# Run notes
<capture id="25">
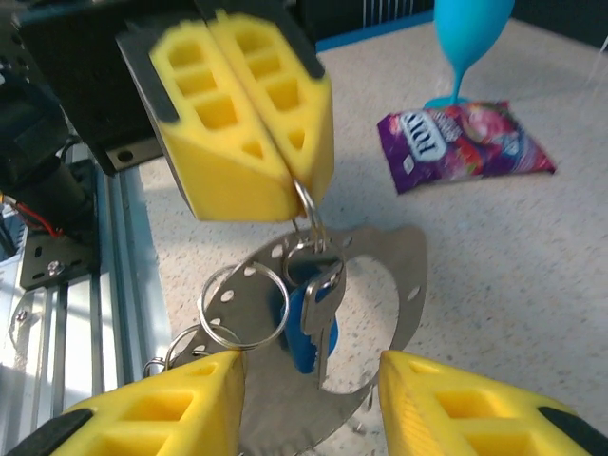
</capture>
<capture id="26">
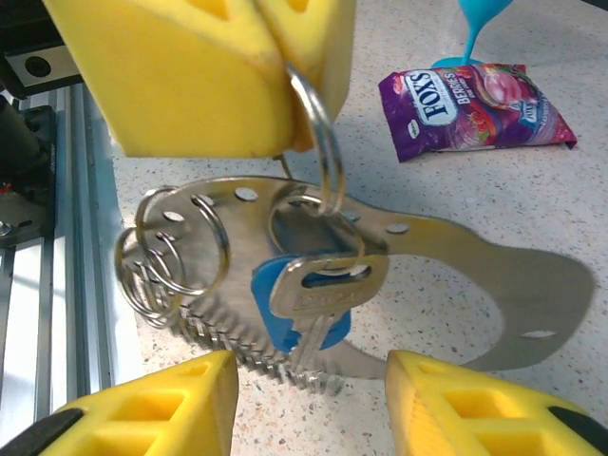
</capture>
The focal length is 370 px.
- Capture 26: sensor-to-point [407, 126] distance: 0.365 m.
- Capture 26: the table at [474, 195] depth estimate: 0.321 m.
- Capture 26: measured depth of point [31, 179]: 0.338 m.
